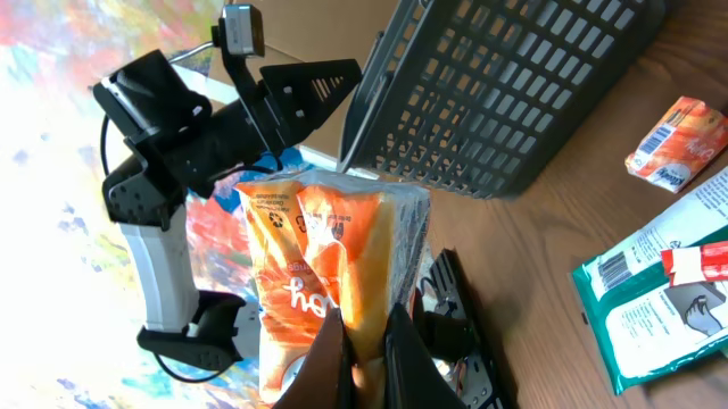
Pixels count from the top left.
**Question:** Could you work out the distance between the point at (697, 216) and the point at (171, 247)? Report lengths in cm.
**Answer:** roughly 51.5 cm

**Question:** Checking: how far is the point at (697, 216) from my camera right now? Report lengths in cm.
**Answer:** roughly 31.2 cm

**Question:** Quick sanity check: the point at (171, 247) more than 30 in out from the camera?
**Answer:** no

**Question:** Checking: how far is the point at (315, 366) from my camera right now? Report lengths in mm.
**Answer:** roughly 65 mm

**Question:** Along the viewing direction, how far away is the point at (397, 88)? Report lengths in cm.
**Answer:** roughly 44.2 cm

